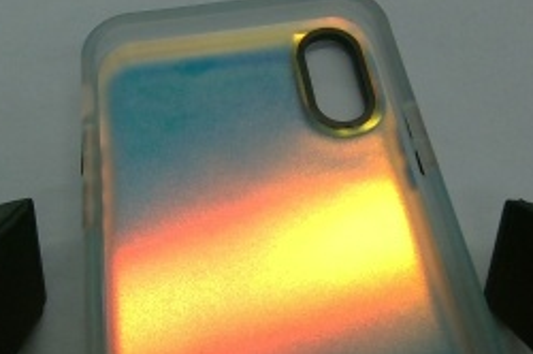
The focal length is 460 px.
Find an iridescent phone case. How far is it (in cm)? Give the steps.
Position in the image: (276, 244)
Endpoints: (85, 235), (458, 226)
Size in the image = √((458 − 85)² + (235 − 226)²) = 373 px
Real size ≈ 8.2 cm
Depth = focal length × real size / size in the image = 460 × 8.2 / 373 = 10.1 cm
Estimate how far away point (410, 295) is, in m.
0.095
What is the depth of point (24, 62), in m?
0.125
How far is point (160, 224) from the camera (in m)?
0.103
